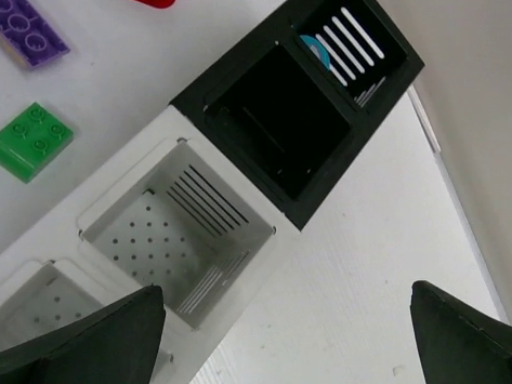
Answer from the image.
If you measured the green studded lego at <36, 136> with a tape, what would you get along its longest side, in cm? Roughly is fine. roughly 5 cm
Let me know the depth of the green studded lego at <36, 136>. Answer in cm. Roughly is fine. roughly 30 cm
